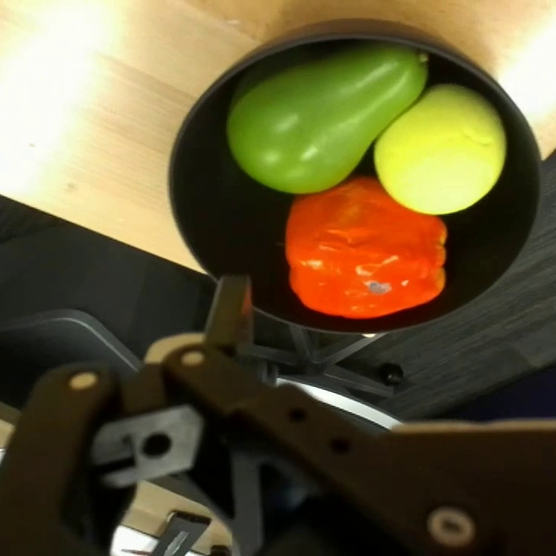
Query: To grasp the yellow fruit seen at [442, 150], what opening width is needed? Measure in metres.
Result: Around 0.058 metres
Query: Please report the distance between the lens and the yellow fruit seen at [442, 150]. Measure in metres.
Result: Around 0.245 metres
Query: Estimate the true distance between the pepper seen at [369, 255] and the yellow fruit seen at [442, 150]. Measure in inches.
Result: Around 2.3 inches
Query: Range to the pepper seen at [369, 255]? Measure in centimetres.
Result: Around 26.8 centimetres
